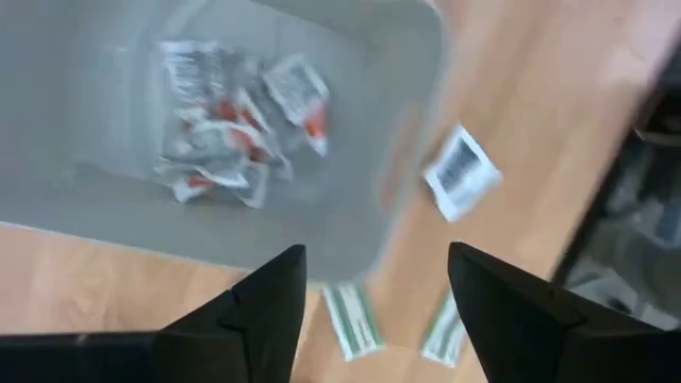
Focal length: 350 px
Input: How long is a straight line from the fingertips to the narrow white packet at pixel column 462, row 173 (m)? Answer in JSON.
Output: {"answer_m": 0.160}
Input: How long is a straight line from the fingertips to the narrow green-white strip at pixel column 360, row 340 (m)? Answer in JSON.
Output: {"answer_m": 0.186}
